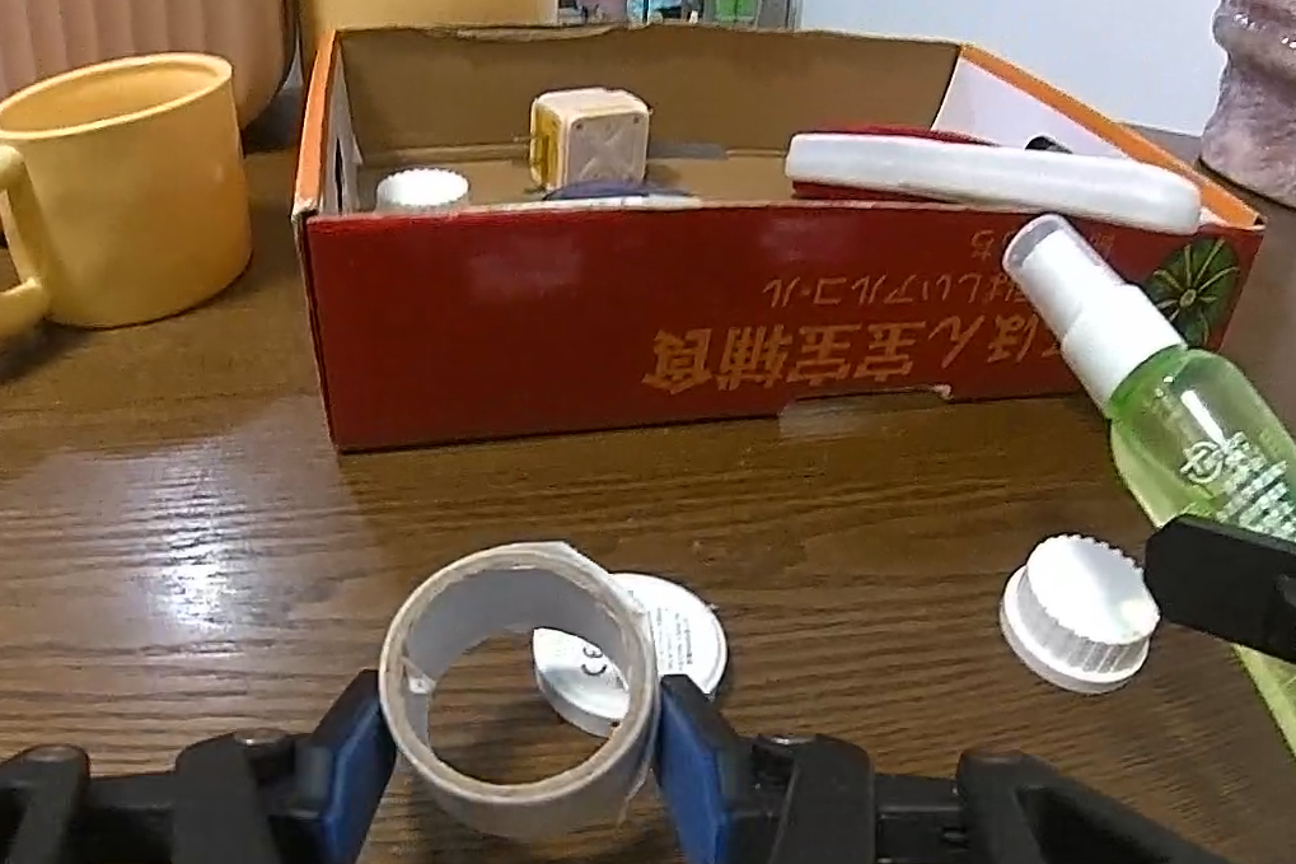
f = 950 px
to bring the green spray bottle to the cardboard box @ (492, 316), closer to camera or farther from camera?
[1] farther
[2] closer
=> [1]
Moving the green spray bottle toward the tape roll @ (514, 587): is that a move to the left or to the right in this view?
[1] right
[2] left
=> [2]
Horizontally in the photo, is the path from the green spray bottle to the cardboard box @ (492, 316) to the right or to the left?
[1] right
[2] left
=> [2]
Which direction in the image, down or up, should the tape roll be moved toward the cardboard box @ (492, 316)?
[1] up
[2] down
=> [1]
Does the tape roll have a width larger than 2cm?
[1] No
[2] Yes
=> [2]
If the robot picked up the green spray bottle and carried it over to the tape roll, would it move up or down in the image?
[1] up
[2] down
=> [2]
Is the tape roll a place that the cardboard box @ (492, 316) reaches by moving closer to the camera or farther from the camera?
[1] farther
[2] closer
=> [2]
